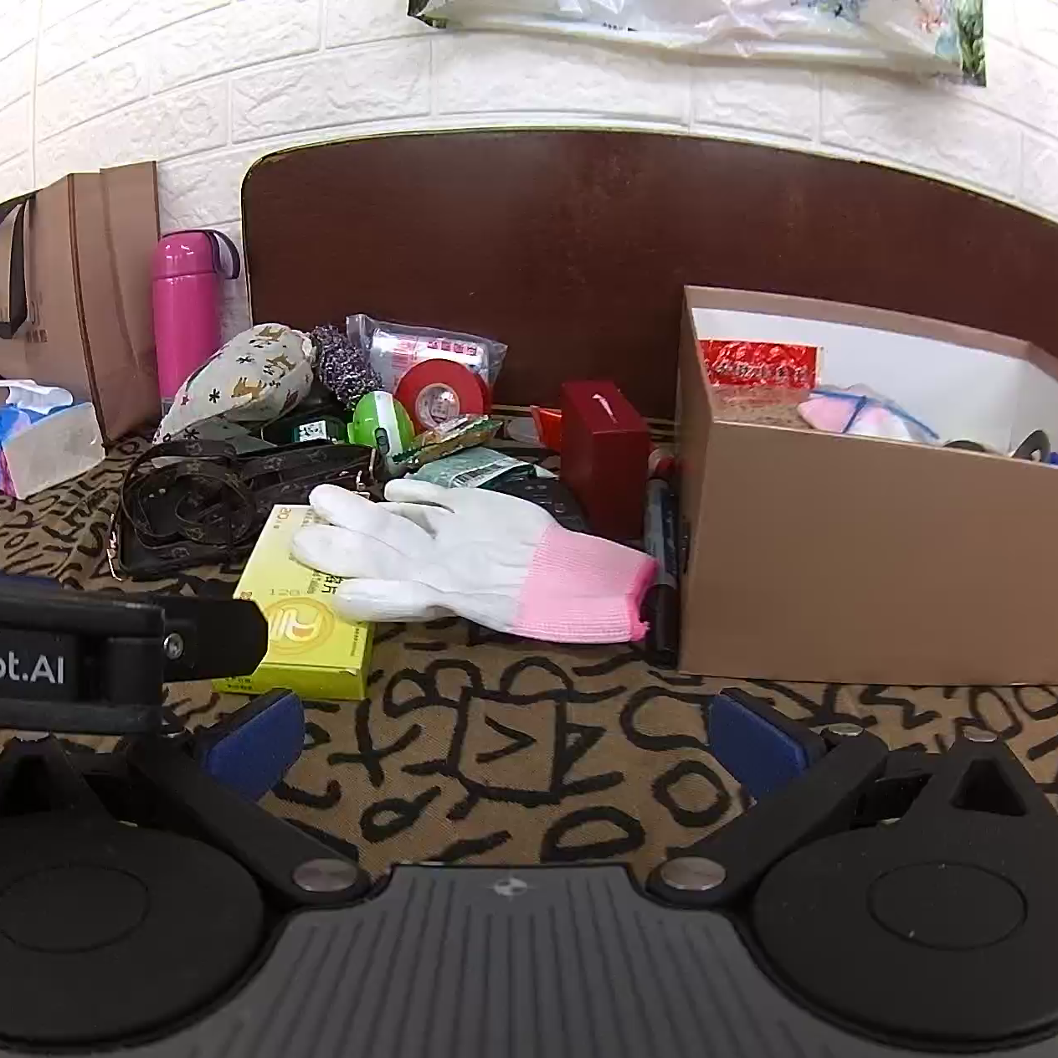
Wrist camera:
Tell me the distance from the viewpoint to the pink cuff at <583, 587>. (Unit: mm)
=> 279 mm
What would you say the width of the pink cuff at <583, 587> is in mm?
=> 53 mm
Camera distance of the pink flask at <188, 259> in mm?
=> 456 mm
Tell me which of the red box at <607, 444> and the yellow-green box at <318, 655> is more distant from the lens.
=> the red box
